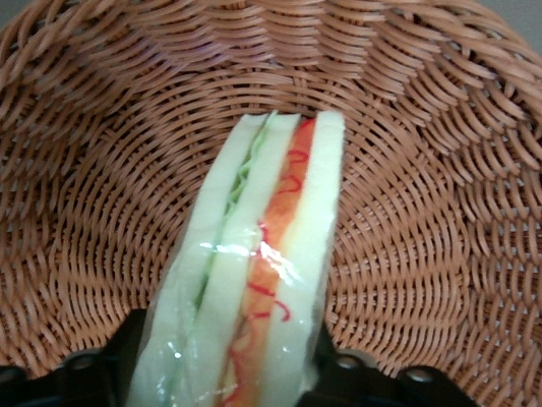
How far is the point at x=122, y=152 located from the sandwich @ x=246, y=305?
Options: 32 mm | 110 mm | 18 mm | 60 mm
110 mm
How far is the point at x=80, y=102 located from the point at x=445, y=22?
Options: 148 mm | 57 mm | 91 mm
148 mm
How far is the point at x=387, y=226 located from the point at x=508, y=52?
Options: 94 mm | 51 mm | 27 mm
94 mm
